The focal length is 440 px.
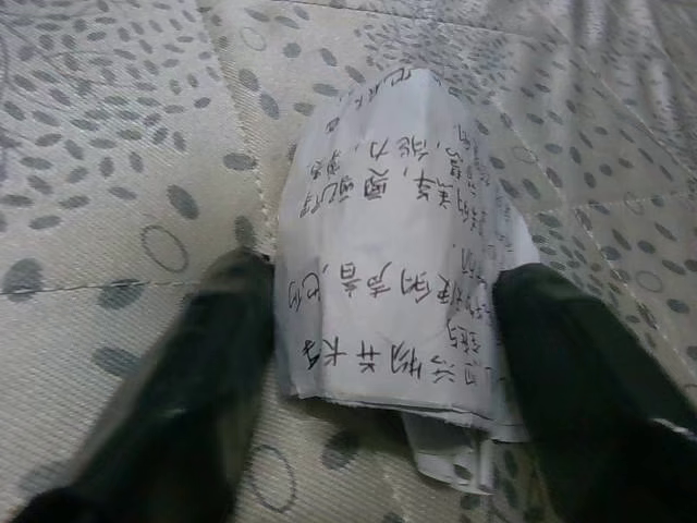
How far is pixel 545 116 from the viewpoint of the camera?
18.2cm

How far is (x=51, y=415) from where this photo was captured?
72mm

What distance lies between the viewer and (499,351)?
9.1 cm

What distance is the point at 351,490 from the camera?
8.1 cm

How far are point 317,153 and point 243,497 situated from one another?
0.072 meters

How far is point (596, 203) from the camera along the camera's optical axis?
159 mm

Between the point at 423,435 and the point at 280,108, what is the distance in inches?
3.90

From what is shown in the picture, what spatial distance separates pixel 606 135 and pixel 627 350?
0.159 meters

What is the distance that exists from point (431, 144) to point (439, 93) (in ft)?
0.055

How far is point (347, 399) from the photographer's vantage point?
0.237 feet

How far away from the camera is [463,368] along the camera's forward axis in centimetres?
7.8

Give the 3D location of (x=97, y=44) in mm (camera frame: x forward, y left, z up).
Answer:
(125, 70, 60)

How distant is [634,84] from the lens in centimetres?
22.7

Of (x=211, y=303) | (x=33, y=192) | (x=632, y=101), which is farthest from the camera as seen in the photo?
(x=632, y=101)

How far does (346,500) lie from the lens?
0.261ft

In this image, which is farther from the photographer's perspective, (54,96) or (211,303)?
(54,96)

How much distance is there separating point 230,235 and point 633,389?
84 millimetres

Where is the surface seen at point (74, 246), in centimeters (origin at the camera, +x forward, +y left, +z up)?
(9.0, 5.5, 0.2)

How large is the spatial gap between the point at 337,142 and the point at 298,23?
84mm

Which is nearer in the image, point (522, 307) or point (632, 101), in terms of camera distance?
point (522, 307)

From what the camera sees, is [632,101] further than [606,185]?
Yes

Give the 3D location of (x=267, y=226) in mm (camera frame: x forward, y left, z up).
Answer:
(111, 20, 8)

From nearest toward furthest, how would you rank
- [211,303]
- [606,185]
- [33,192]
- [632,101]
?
[211,303] < [33,192] < [606,185] < [632,101]
